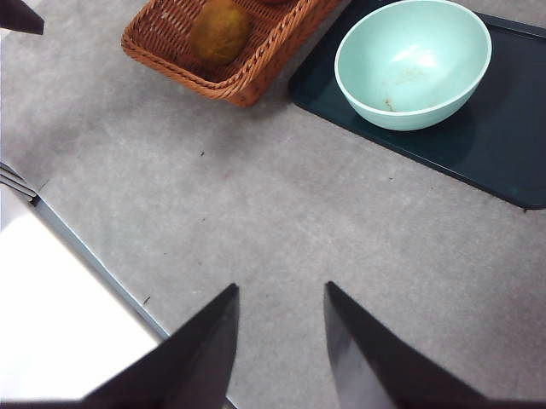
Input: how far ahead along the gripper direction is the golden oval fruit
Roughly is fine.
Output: Approximately 33 cm.
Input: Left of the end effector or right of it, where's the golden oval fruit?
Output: Should be left.
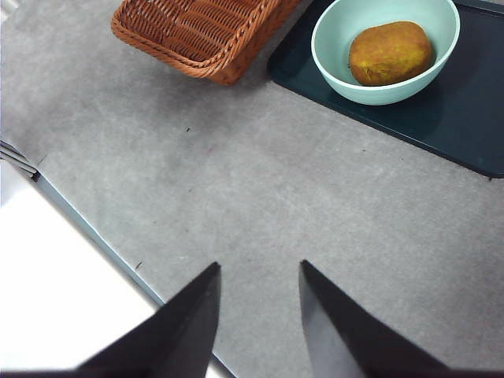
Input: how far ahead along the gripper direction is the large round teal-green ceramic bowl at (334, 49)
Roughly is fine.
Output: Approximately 27 cm.
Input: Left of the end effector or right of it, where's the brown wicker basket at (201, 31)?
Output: Should be left.
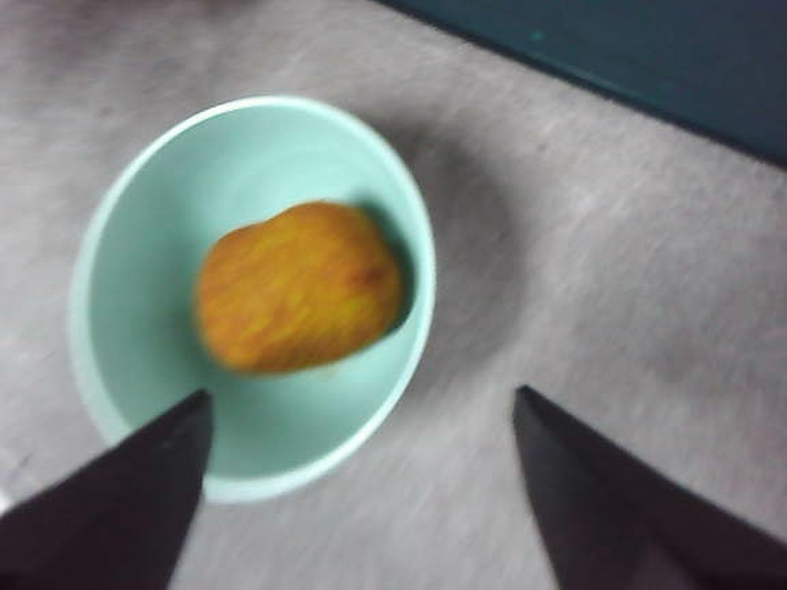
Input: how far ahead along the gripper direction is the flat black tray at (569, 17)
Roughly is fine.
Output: Approximately 14 cm.
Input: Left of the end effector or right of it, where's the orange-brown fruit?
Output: Should be left.
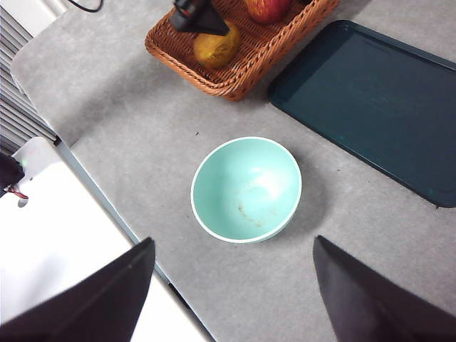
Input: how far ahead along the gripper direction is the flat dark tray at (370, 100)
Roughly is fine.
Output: Approximately 29 cm.
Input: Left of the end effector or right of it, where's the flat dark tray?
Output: Should be right.
